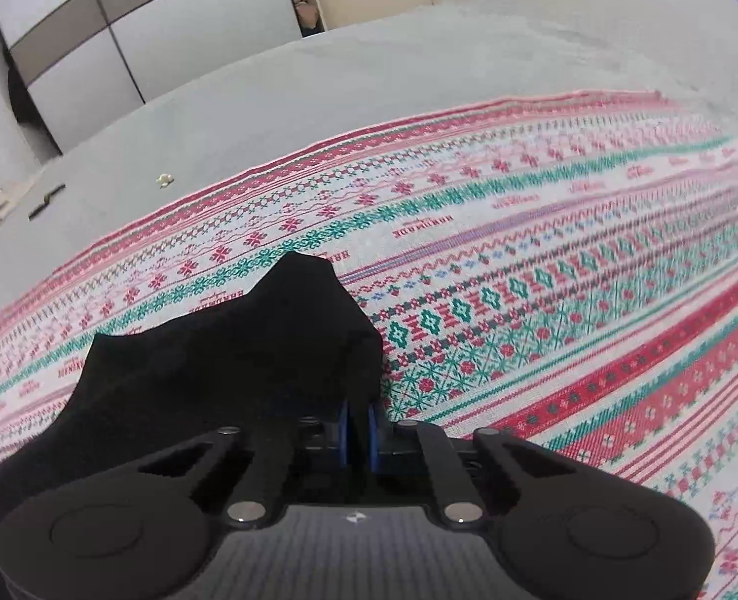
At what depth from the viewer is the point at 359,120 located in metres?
0.35

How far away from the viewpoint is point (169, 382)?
0.17 metres

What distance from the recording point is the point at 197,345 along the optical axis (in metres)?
0.18

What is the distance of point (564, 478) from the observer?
6.0cm

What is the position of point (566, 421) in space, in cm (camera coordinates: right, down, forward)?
(8.1, 4.9, 12.8)

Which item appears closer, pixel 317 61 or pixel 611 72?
pixel 611 72

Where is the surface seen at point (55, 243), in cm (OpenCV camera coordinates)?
(-43.4, -8.4, 36.3)

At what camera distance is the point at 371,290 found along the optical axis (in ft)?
0.63

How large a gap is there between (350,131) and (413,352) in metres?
0.25

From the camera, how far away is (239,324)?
182 millimetres

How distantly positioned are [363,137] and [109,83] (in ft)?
5.73

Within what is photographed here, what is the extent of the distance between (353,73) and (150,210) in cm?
35.9

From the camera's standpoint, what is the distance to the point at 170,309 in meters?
0.22

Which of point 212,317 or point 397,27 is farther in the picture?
point 397,27

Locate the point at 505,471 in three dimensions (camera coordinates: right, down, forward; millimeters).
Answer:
(29, 36, 67)

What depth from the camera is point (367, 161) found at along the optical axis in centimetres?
28.6

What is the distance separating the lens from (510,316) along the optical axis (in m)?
0.17

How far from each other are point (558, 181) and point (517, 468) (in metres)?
0.23

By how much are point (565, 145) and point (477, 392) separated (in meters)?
0.24

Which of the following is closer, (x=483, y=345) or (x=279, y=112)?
(x=483, y=345)

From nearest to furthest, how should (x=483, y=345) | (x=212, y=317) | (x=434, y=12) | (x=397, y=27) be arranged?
(x=483, y=345)
(x=212, y=317)
(x=397, y=27)
(x=434, y=12)

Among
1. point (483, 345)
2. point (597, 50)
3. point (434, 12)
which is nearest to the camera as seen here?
point (483, 345)

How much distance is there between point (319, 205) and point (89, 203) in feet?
1.37
